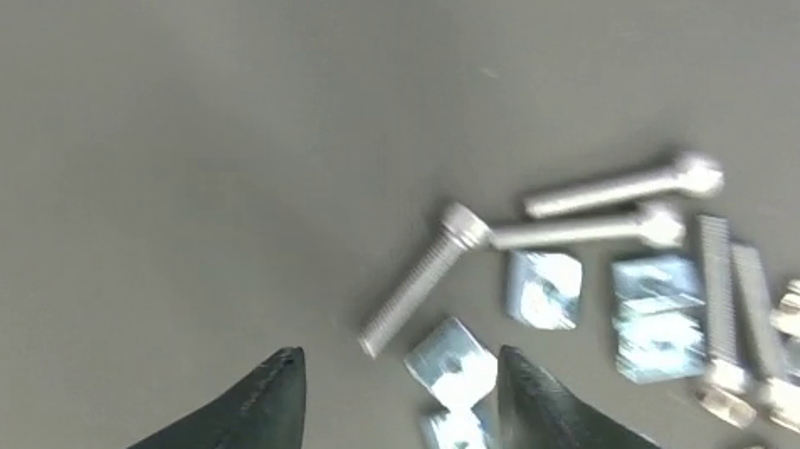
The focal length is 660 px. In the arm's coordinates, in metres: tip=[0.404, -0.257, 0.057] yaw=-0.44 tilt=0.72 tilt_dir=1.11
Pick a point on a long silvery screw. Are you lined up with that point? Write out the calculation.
Long silvery screw: pixel (466, 232)
Spot straight below the gripper: (397, 329)
Error right in the picture ≈ 0.018 m
Error up in the picture ≈ 0.027 m
Picture right, in the arm's axes = (cos(yaw), sin(yaw)) = (cos(-0.44), sin(-0.44)) = (0.905, -0.426)
Picture up, in the arm's axes = (-sin(yaw), cos(yaw)) = (0.426, 0.905)
Move = error right · picture right + error up · picture up = 0.018 · (0.905, -0.426) + 0.027 · (0.426, 0.905) = (0.028, 0.017) m
Target = tip + move = (0.404, -0.257) + (0.028, 0.017) = (0.432, -0.240) m
Length of the move = √(0.028² + 0.017²) = 0.033 m
Lined up (within 0.02 m)? 0.033 ≥ 0.02, so no
